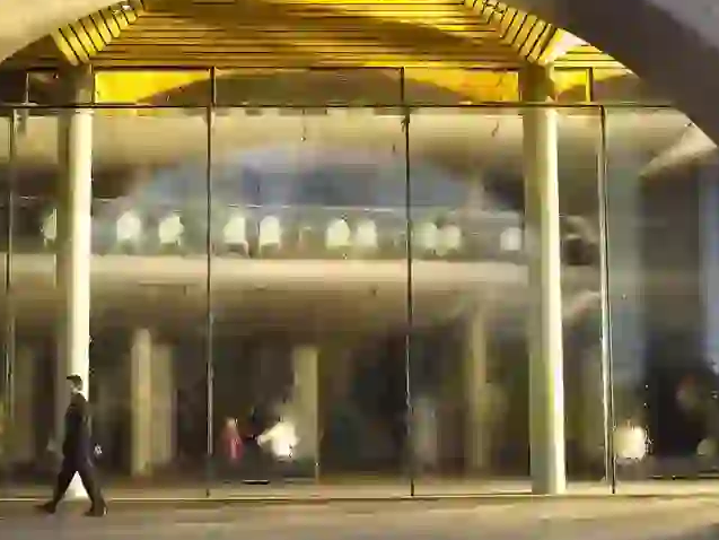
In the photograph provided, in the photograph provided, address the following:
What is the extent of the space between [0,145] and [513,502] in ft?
29.8

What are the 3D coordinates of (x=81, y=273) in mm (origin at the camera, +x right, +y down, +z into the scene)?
(-4064, 58, 17294)

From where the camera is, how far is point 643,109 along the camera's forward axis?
18023 mm

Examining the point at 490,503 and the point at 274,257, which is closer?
the point at 490,503

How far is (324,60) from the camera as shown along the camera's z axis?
1730 centimetres

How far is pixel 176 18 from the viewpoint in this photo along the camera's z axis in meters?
15.8

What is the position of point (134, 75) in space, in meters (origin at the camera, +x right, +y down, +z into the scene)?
(-3.32, -2.88, 17.51)

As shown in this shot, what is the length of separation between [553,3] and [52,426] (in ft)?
34.3

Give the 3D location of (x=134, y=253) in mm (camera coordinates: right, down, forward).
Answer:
(-3388, -247, 17854)

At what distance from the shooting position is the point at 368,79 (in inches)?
695

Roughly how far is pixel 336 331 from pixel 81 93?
519 centimetres

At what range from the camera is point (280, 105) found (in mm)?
17632

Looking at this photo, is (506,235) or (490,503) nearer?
(490,503)

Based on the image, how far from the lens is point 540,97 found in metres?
17.4

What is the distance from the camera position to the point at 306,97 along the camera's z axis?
1754 centimetres

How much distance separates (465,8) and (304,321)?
17.8ft

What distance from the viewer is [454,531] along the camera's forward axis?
37.3ft

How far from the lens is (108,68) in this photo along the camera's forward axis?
1726 centimetres

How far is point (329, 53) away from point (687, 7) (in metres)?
8.34

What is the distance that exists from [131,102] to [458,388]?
652 cm
